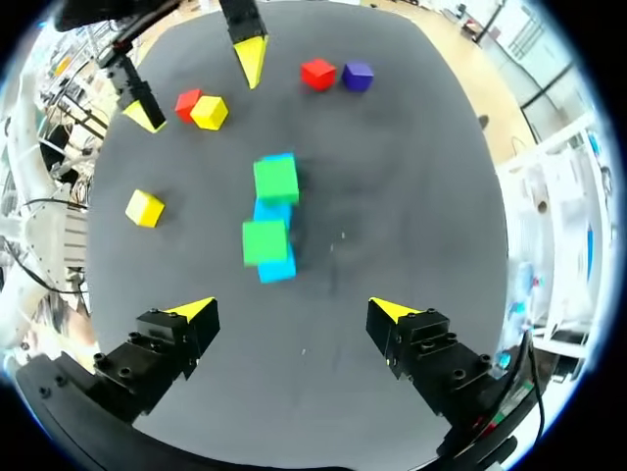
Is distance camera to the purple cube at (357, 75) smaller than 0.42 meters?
yep
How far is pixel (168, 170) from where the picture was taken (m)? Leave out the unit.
0.212
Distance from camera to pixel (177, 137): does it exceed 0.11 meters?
yep
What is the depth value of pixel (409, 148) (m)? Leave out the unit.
0.217
